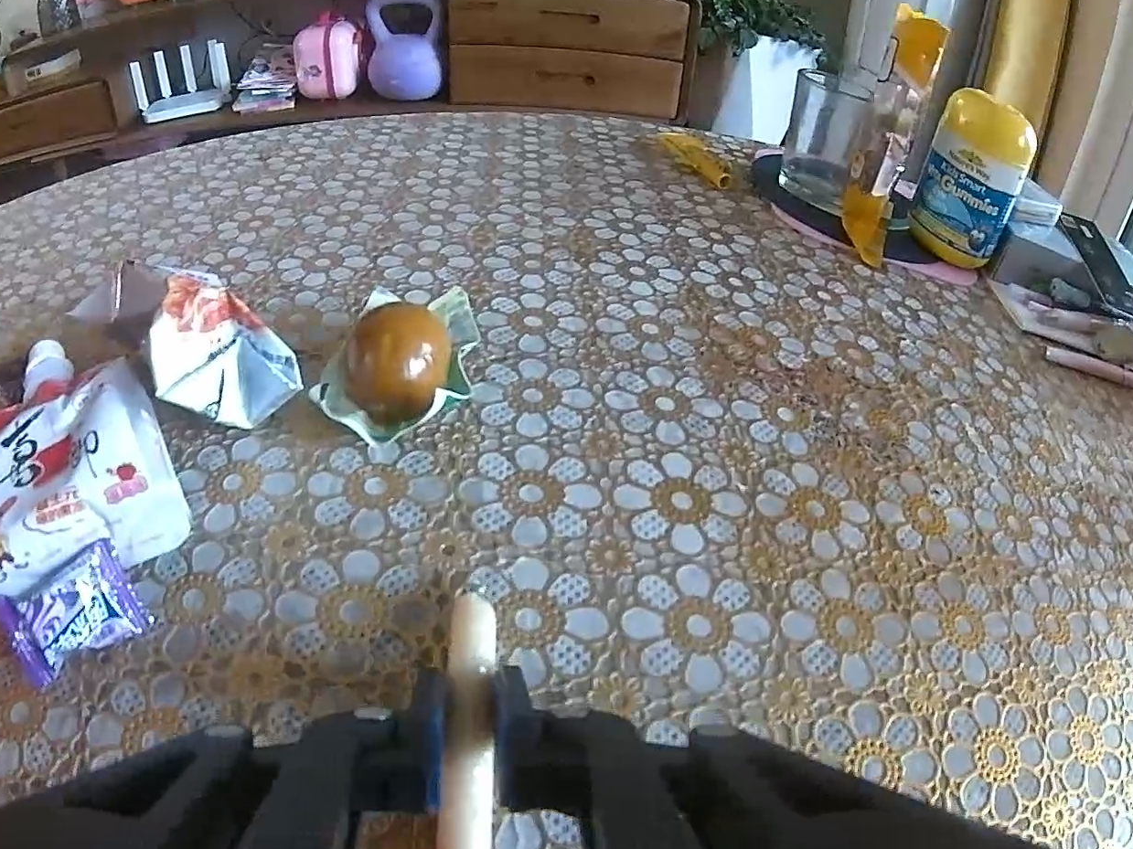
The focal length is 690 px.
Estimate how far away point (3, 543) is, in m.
0.163
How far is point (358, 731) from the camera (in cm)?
9.7
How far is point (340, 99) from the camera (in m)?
1.330
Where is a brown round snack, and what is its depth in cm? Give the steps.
Pixel: (395, 361)
Endpoints: (344, 361), (448, 365)
Size in the image = √((448 − 344)² + (365 − 361)²) = 104 px
Physical size ≈ 3.4 cm
Depth = focal length × physical size / size in the image = 690 × 3.4 / 104 = 22.6 cm
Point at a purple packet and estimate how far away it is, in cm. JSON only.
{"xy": [85, 609], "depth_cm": 17.2}
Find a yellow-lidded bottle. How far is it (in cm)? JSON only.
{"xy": [985, 146], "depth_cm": 25.4}
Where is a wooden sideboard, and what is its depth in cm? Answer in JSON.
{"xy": [578, 43], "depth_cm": 115.2}
